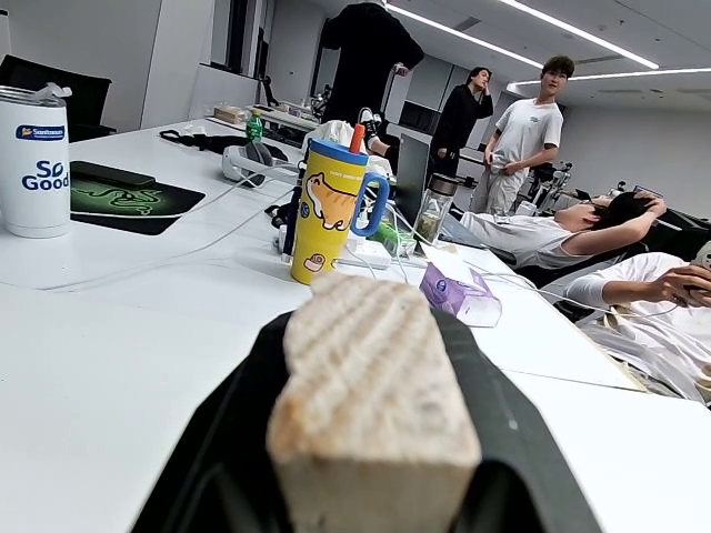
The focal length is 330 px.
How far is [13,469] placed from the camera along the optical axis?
8.26 inches

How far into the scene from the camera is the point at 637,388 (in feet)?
1.73

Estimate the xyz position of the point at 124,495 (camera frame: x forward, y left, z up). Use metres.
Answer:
(0.217, 0.155, -0.133)

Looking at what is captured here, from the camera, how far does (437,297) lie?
0.59 metres

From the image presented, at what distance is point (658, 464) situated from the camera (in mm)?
381

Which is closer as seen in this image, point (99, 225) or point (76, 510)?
point (76, 510)

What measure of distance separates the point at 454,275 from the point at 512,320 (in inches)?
7.16

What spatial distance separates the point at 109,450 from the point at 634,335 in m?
1.23

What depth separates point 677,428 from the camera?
456 millimetres

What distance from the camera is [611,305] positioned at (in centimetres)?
99.8

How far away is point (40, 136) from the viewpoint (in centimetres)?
39.1

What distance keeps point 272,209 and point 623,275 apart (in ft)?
3.52

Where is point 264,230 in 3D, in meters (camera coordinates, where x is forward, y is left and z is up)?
(0.690, 0.202, 0.124)

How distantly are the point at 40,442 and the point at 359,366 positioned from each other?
11.41 inches

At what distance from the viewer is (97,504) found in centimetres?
20.8

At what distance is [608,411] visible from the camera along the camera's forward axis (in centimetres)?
45.1

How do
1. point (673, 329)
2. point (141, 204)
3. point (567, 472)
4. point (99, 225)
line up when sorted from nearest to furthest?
point (567, 472) → point (99, 225) → point (141, 204) → point (673, 329)

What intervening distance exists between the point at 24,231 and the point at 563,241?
62.13 inches

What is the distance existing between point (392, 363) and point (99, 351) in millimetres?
352

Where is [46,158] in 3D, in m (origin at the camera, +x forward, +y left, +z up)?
(0.406, 0.387, 0.162)

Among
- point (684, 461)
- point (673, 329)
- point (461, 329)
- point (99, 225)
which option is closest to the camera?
point (461, 329)

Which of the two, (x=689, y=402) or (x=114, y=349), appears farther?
(x=689, y=402)

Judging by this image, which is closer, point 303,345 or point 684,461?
point 303,345
